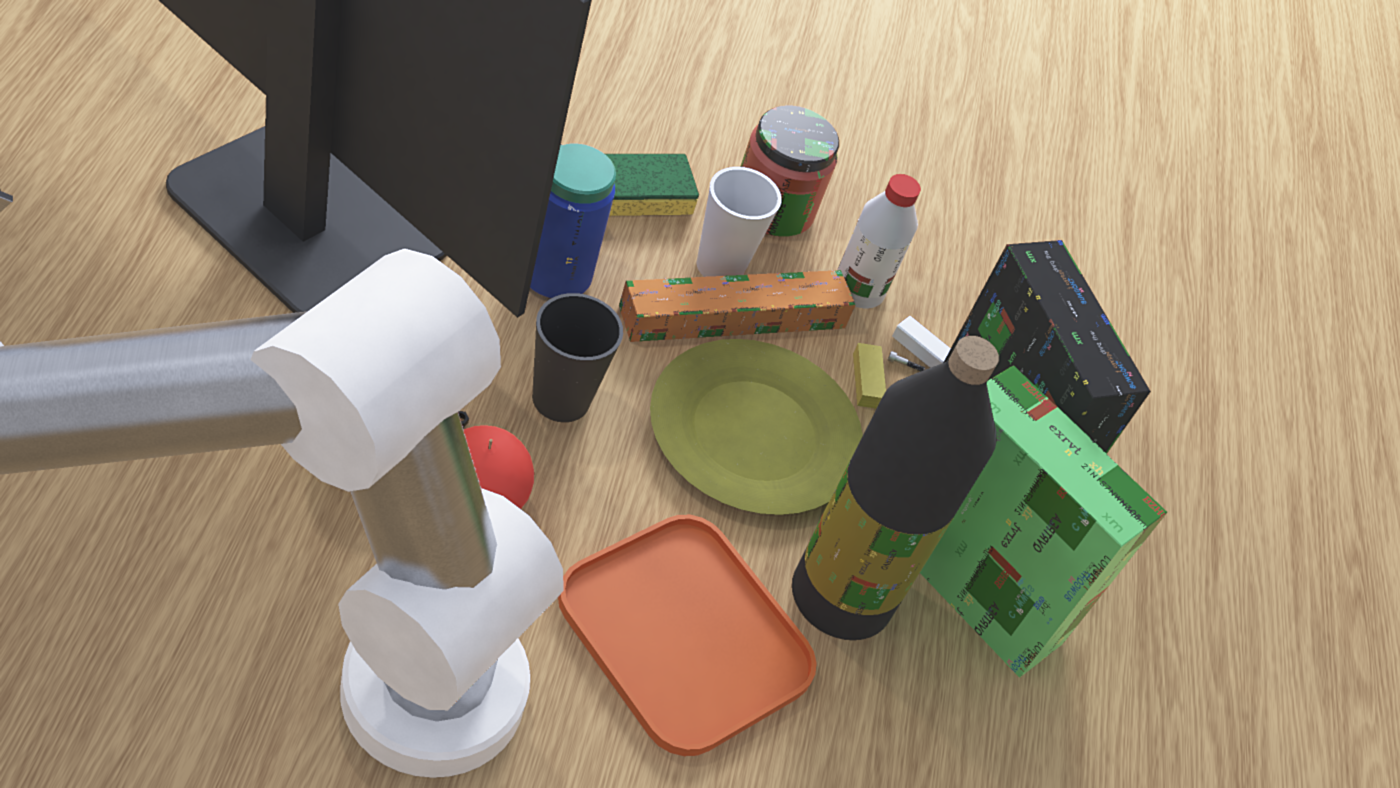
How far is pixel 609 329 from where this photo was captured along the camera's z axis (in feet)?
4.324

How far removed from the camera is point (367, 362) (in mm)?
893

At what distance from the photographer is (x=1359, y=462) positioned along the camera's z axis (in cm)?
154.1

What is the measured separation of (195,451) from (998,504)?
604 mm

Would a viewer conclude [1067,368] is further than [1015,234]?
No

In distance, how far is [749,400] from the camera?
1.407 m

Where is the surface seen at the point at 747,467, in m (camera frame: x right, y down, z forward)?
(0.041, 0.063, 1.359)

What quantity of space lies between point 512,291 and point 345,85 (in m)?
0.217

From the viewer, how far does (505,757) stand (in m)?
1.145

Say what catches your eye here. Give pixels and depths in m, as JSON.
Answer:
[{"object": "box", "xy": [735, 305], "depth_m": 1.433}, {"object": "tray", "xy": [686, 634], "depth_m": 1.241}]

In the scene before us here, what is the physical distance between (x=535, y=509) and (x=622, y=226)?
34.6 cm

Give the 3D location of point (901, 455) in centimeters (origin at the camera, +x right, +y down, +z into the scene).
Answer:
(14.1, 4.3, 110.5)

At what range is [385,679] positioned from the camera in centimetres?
106.1

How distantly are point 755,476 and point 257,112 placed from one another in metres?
0.594

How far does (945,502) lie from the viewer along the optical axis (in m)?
1.133

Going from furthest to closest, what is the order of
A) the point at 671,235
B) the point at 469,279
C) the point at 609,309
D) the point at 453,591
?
the point at 671,235
the point at 469,279
the point at 609,309
the point at 453,591

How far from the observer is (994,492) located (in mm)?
1223

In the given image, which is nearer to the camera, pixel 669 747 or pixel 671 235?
pixel 669 747
